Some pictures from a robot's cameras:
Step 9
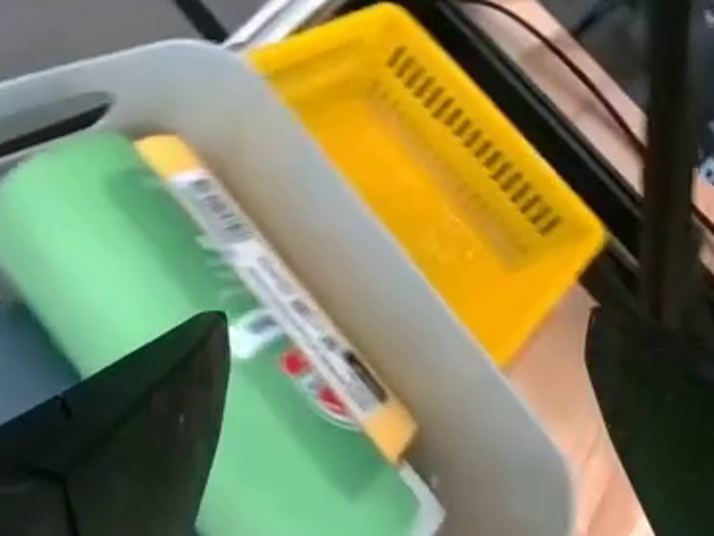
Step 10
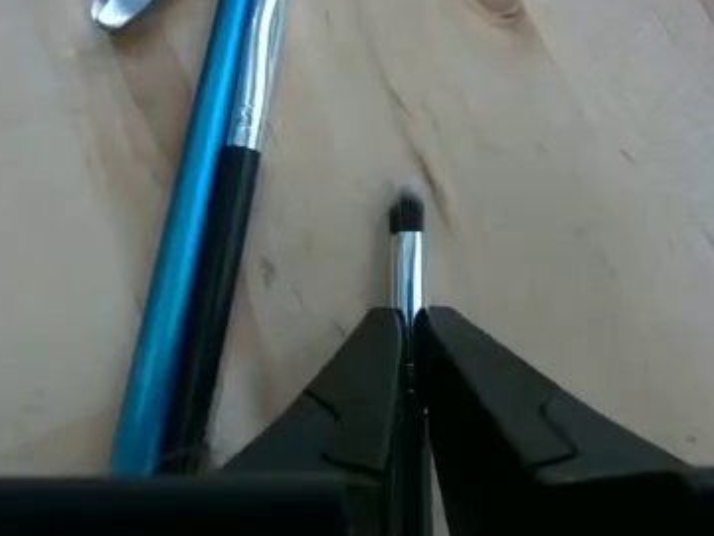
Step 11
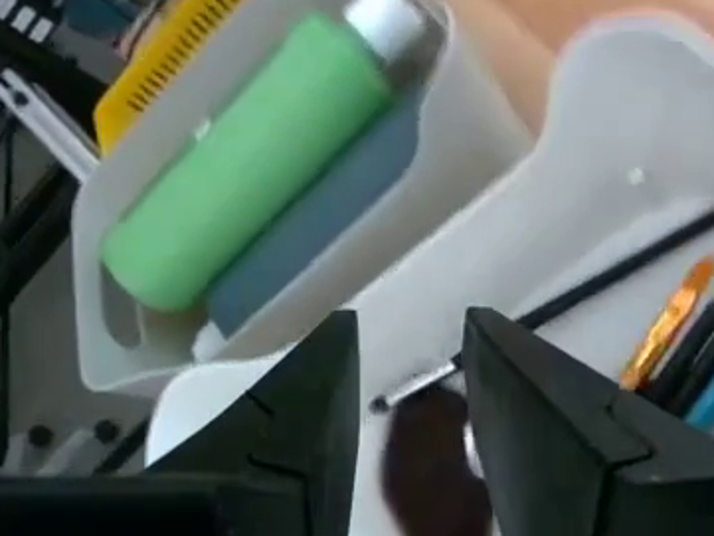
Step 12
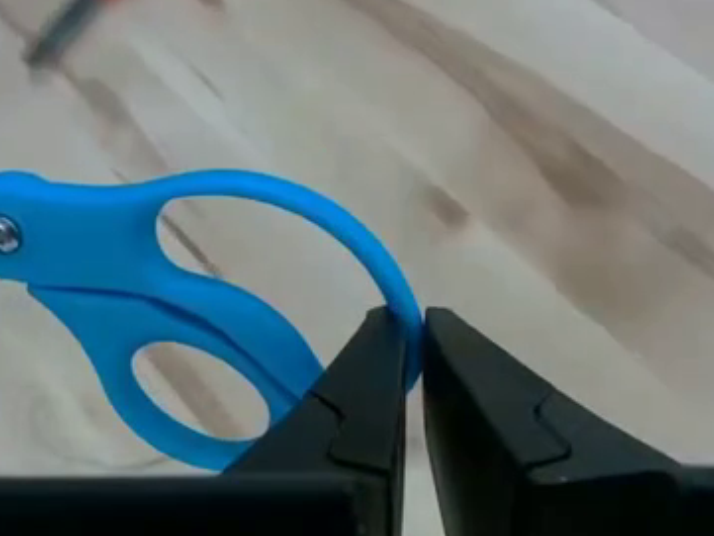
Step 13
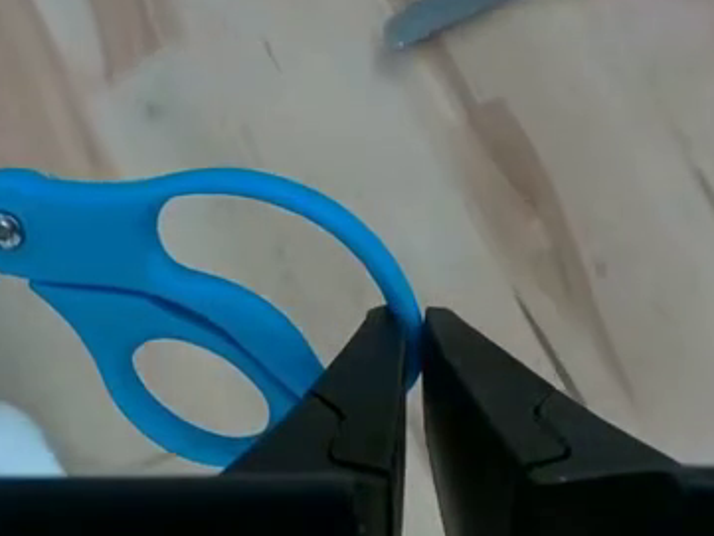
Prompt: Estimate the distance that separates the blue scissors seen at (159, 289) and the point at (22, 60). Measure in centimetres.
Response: 14.1cm

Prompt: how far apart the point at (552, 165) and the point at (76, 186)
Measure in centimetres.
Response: 12.3cm

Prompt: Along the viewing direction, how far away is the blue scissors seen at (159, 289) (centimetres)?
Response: 11.1cm

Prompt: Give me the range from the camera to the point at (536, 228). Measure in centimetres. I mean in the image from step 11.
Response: 20.7cm

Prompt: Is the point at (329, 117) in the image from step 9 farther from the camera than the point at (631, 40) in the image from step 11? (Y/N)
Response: Y

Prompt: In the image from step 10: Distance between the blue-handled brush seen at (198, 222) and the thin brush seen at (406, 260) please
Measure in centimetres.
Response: 3.5cm

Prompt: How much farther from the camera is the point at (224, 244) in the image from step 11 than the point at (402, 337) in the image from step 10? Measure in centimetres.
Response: 16.7cm

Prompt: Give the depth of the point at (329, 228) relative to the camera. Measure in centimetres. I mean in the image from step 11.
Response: 24.5cm

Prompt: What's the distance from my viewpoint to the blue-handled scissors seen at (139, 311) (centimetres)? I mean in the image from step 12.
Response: 11.4cm

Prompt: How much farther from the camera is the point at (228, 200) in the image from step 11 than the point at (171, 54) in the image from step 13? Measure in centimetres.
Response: 6.1cm

